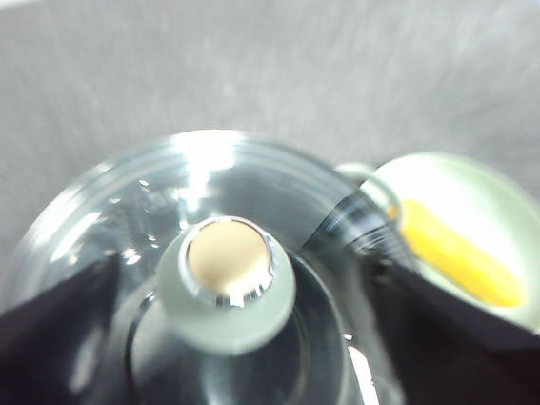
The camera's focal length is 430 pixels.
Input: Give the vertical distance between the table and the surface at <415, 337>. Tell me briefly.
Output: Its height is 30.3 centimetres.
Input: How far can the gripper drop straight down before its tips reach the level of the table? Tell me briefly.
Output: I'd estimate 26.1 centimetres.
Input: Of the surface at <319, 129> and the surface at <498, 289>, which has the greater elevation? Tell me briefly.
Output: It's the surface at <498, 289>.
